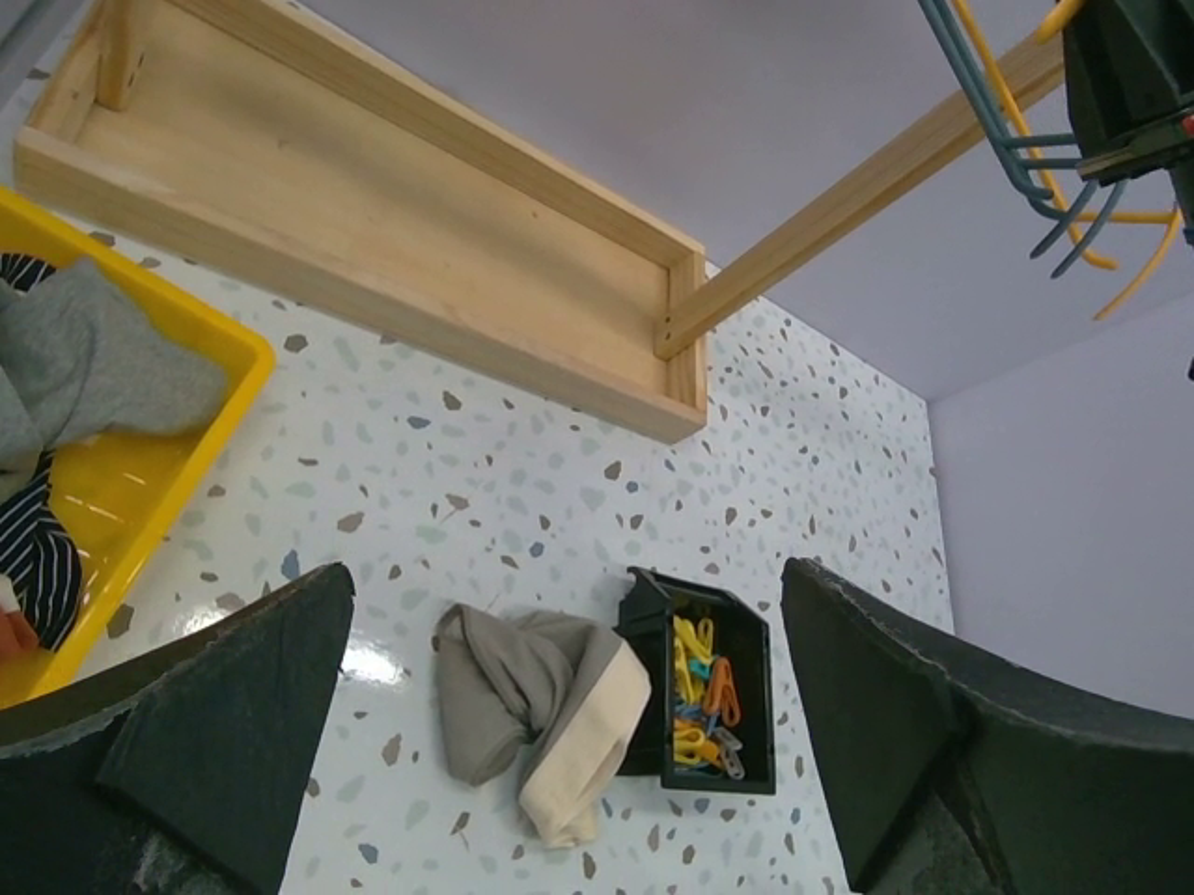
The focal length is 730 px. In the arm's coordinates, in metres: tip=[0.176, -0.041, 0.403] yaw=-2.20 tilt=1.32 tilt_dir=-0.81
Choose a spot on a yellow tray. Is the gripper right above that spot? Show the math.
Yellow tray: pixel (122, 485)
Where the gripper would land: (218, 706)
Gap right in the image ~ -0.080 m
Gap up in the image ~ 0.126 m
Image right, in the arm's axes = (cos(yaw), sin(yaw)) = (cos(-2.20), sin(-2.20)) = (-0.589, -0.808)
Image up, in the arm's axes = (-sin(yaw), cos(yaw)) = (0.808, -0.589)
Move = gap right * image right + gap up * image up = -0.080 * (-0.589, -0.808) + 0.126 * (0.808, -0.589) = (0.149, -0.010) m
New position = tip + move = (0.176, -0.041) + (0.149, -0.010) = (0.325, -0.051) m
Distance to move = sqrt(0.149**2 + (-0.010)**2) = 0.149 m
Lined up (within 0.02 m)? 0.149 >= 0.02, so no
